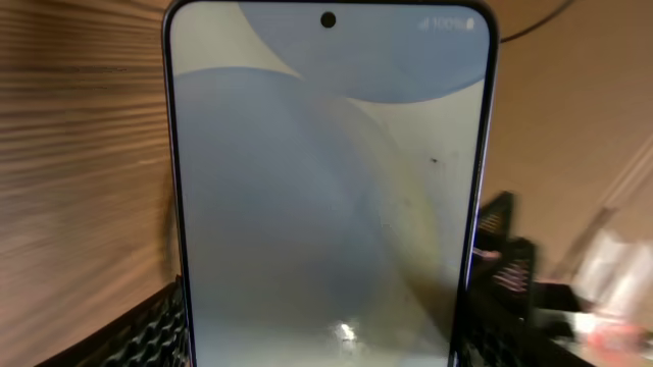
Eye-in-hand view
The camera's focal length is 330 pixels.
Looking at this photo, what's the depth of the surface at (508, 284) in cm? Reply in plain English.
Estimated at 27.8 cm.
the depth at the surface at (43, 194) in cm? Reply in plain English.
The camera is 11.9 cm from the surface at (43, 194).
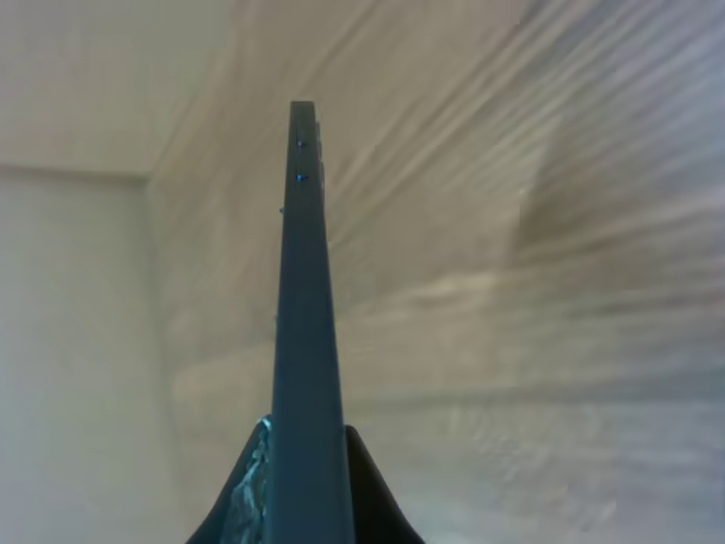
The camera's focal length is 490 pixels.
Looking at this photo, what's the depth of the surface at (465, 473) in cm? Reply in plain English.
Estimated at 31.3 cm.
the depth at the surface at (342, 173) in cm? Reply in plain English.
The camera is 40.0 cm from the surface at (342, 173).
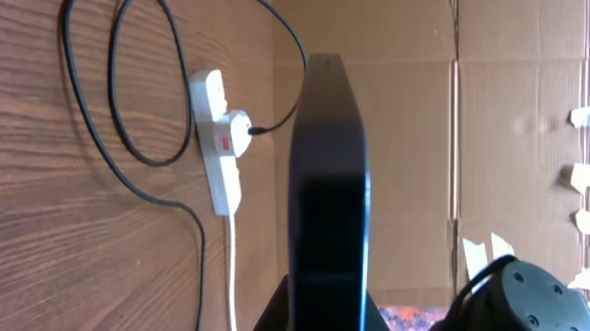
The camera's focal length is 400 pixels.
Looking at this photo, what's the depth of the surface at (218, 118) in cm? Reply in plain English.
Estimated at 51.9 cm.
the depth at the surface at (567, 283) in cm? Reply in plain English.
The camera is 91.3 cm from the surface at (567, 283).
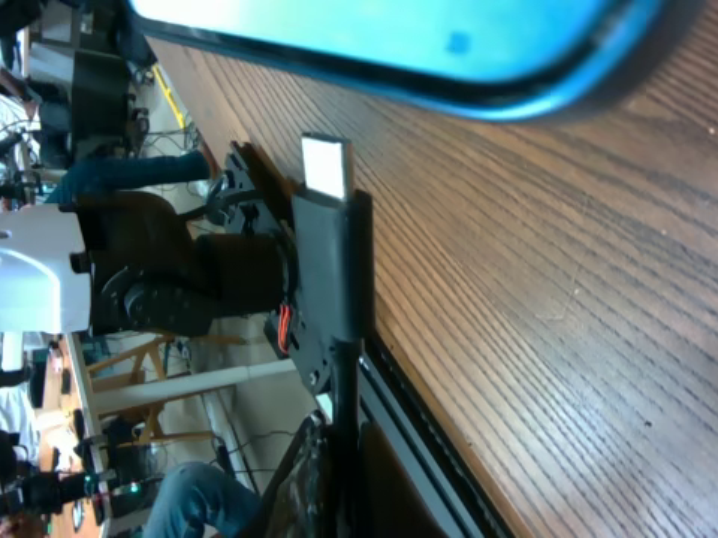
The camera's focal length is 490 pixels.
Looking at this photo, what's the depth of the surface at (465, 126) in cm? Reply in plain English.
Estimated at 27.1 cm.
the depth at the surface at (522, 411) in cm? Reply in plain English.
The camera is 25.2 cm from the surface at (522, 411).
